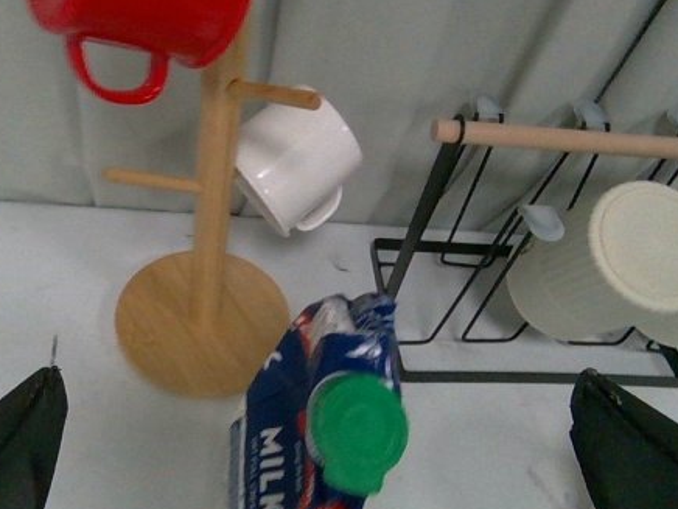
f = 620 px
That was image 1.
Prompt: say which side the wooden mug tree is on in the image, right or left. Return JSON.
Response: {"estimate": "left"}

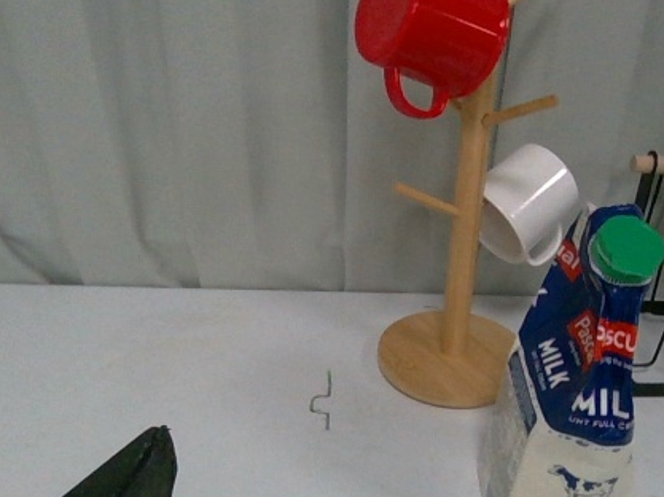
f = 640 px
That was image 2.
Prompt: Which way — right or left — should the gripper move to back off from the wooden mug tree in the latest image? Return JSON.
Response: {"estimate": "left"}

